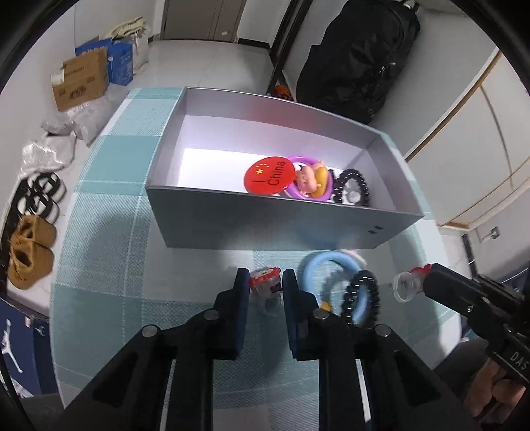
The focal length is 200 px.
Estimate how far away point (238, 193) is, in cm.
8.2
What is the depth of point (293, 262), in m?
0.145
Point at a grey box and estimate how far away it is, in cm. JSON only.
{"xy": [199, 210], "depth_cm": 8.9}
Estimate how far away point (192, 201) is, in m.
0.083
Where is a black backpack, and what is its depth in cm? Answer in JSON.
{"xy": [348, 74], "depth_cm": 33.2}
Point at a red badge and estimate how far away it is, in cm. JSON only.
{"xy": [269, 175], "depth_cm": 15.9}
